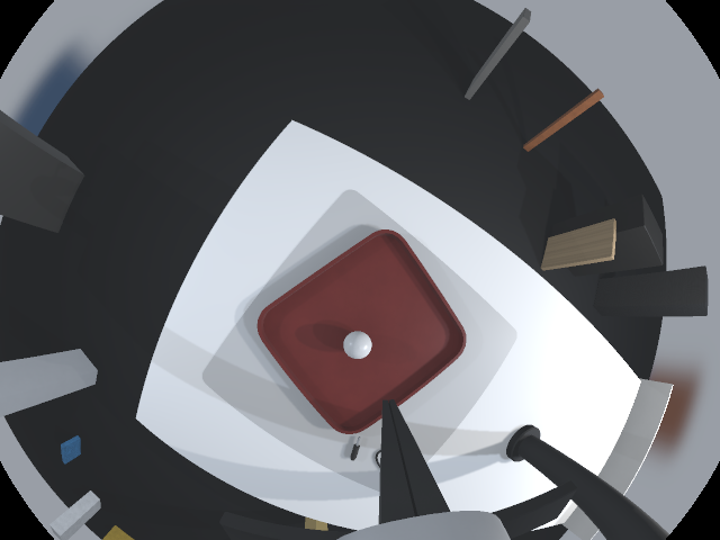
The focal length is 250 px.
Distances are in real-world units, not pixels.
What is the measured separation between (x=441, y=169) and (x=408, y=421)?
140.1 centimetres

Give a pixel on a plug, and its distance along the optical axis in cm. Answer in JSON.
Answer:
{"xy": [356, 450], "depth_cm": 34.0}

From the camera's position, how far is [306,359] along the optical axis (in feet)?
1.164

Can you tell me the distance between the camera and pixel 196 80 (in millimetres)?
1249

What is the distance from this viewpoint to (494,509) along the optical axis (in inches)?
14.41

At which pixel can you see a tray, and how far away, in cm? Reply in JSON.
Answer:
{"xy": [372, 305], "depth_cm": 37.6}

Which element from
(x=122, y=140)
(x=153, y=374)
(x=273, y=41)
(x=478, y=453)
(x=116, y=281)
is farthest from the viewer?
(x=273, y=41)

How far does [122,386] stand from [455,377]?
6.171 ft

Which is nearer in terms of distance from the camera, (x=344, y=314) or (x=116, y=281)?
(x=344, y=314)

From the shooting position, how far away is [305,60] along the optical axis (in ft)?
4.495

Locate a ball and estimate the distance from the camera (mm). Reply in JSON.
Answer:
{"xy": [357, 344], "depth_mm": 328}

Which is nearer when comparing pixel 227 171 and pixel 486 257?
pixel 486 257

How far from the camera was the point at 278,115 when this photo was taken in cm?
129.8

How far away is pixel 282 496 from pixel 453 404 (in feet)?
1.189

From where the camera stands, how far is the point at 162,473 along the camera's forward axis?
947 millimetres

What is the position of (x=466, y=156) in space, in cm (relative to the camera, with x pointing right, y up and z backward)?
(68.9, 73.3, -143.3)

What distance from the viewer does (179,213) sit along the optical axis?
1.164m

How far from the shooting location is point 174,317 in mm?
334

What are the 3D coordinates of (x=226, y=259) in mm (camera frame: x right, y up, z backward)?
(-207, 17, -357)

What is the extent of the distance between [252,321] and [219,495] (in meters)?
1.704
